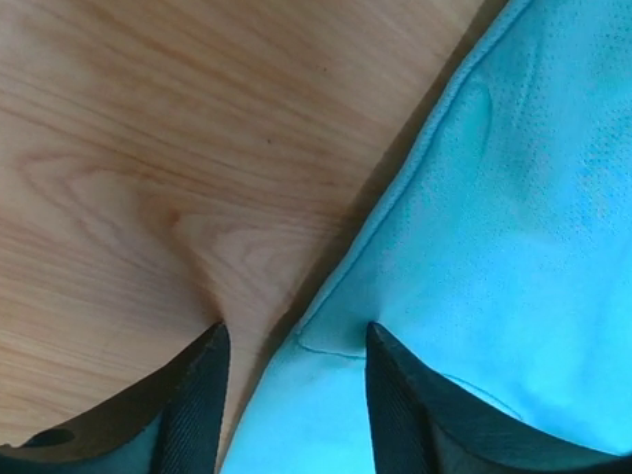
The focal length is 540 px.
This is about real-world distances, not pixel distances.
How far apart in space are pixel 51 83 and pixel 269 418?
0.436ft

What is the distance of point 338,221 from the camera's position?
132 millimetres

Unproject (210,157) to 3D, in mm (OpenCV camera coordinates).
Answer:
(-22, -16, 110)

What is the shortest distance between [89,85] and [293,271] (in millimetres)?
68

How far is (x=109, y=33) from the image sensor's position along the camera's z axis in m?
0.088

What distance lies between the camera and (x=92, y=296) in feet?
0.423

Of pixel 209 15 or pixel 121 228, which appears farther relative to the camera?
pixel 121 228

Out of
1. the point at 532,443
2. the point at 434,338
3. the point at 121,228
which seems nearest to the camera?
the point at 532,443

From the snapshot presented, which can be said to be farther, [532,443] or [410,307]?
[410,307]

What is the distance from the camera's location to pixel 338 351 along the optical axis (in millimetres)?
162

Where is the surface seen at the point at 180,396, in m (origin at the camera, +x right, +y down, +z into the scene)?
(-0.023, 0.027, 0.090)

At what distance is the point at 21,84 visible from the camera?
0.090 metres

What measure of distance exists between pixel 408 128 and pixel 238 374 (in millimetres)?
96

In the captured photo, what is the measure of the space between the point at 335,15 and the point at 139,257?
0.069 metres

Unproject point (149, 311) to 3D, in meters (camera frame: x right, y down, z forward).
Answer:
(-0.044, 0.019, 0.138)

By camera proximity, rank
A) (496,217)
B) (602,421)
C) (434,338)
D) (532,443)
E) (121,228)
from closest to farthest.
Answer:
(532,443)
(121,228)
(496,217)
(434,338)
(602,421)

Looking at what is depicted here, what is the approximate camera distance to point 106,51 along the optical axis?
9.0cm

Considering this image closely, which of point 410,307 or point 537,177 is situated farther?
point 410,307

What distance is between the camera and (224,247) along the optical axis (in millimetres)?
129

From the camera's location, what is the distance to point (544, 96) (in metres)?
0.114

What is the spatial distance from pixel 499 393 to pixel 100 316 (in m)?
0.150

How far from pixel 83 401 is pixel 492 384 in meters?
0.143

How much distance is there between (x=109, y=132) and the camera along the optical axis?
10.1cm
